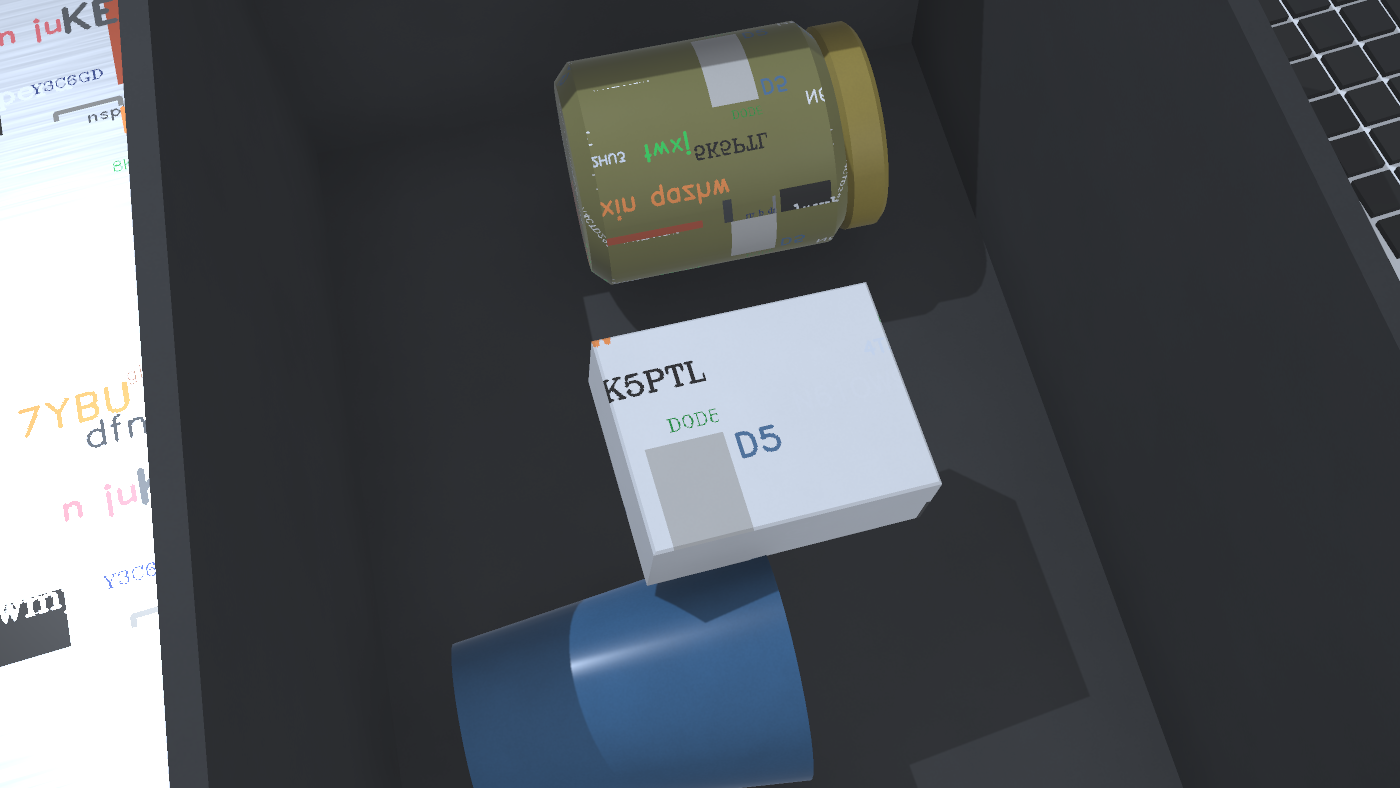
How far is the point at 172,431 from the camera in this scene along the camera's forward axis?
11.84 inches

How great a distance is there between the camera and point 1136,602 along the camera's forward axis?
0.489 meters

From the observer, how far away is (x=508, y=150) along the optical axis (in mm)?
594

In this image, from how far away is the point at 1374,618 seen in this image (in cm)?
33.9

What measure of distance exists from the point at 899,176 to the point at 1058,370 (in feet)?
0.372

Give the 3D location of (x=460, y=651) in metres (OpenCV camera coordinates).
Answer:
(-0.072, 0.077, 0.445)

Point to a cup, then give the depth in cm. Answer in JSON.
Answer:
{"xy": [640, 690], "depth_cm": 42.7}

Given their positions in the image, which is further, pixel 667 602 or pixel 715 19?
pixel 715 19

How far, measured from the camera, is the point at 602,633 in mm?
437

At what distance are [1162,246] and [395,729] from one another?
28.5cm

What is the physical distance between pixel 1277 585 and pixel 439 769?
0.870 feet

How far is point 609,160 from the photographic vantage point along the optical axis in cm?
50.0

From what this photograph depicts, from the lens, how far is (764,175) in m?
0.509

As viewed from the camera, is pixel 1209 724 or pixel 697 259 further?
pixel 697 259

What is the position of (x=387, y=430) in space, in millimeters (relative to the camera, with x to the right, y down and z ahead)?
(-113, 13, 540)

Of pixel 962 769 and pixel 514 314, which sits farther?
pixel 514 314

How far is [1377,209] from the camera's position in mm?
562

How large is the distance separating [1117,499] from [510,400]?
216mm
